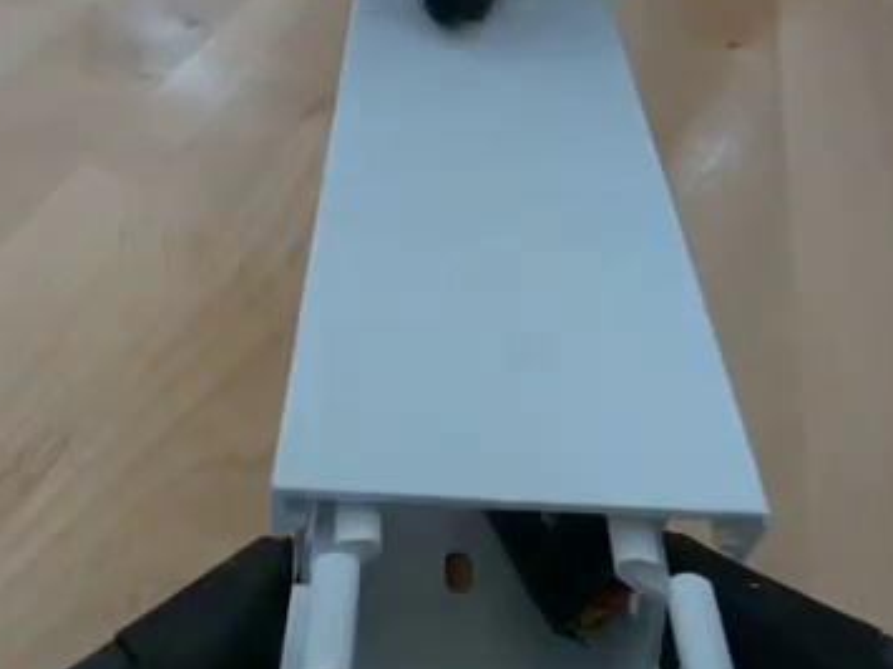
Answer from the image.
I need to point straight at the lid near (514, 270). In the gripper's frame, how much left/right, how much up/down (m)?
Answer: right 0.005 / up 0.038
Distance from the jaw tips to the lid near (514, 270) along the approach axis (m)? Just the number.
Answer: 0.017
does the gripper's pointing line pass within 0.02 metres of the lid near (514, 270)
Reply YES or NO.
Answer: NO
